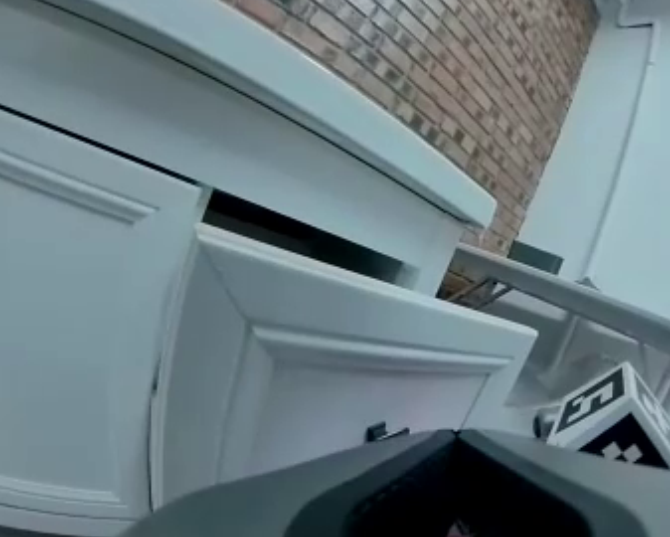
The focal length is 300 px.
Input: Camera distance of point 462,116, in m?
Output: 0.899
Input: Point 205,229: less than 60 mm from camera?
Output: No.
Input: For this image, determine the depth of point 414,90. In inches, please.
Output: 32.1
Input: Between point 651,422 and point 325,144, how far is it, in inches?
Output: 14.4
